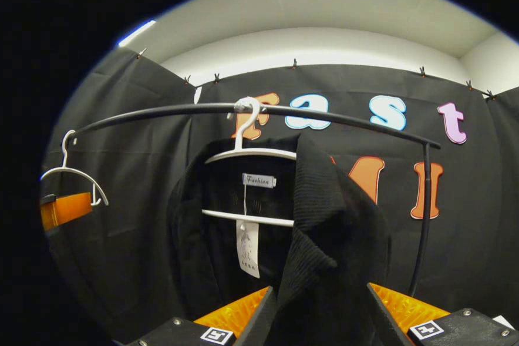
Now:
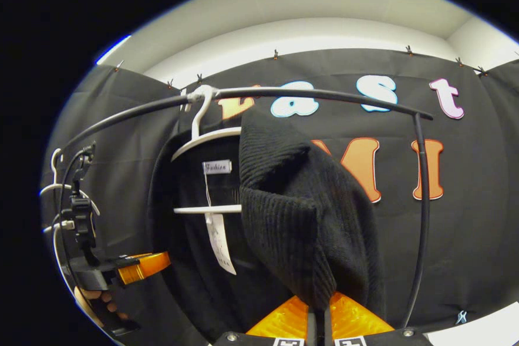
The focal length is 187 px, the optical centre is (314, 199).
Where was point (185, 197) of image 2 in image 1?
[216, 200]
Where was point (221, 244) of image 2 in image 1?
[251, 249]
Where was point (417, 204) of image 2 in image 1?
[415, 222]
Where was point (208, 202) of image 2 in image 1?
[244, 211]
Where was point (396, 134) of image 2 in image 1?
[401, 156]
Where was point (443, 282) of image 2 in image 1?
[432, 297]
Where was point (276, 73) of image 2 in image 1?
[293, 83]
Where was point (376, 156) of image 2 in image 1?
[380, 175]
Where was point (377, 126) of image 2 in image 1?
[384, 145]
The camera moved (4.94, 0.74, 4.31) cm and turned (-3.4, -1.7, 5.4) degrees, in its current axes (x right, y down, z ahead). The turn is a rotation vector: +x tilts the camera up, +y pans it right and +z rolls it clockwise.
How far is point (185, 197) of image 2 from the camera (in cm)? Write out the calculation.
Same point in image 1: (216, 200)
Lens distortion: too large to triangulate
Depth ≈ 23.2 cm
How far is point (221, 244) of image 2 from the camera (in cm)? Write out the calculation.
Same point in image 1: (251, 249)
Lens distortion: too large to triangulate
Depth ≈ 23.3 cm
